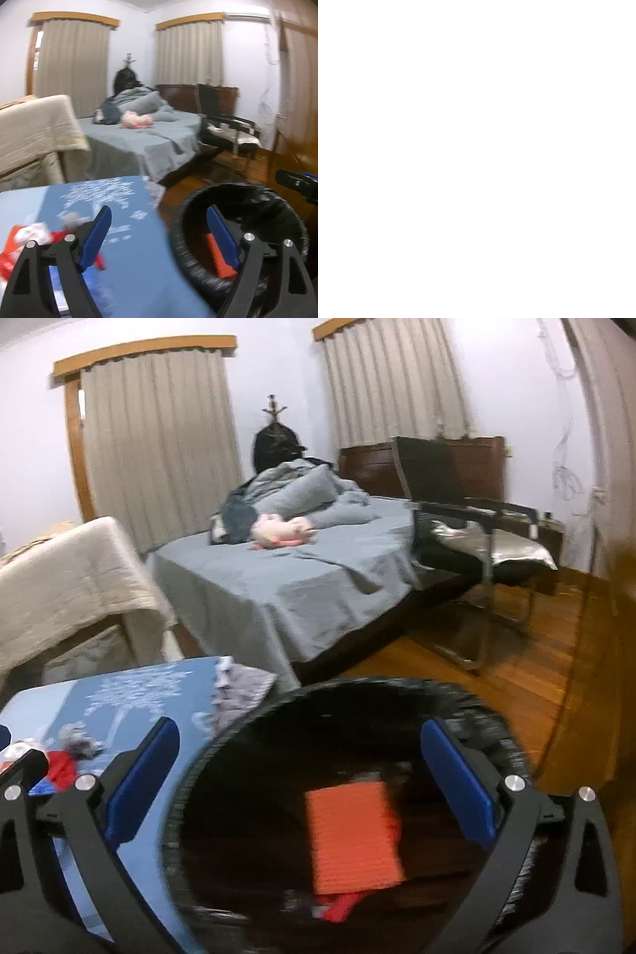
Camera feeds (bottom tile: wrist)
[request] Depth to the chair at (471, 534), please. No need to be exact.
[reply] 110 centimetres.
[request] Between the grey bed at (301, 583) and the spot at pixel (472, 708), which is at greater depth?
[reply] The grey bed at (301, 583).
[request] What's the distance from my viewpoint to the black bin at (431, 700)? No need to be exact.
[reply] 31 centimetres.
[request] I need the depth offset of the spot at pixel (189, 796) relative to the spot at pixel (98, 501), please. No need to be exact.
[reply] -161 centimetres.
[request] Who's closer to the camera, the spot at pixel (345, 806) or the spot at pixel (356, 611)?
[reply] The spot at pixel (345, 806).
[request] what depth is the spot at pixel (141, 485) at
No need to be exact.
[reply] 206 centimetres.
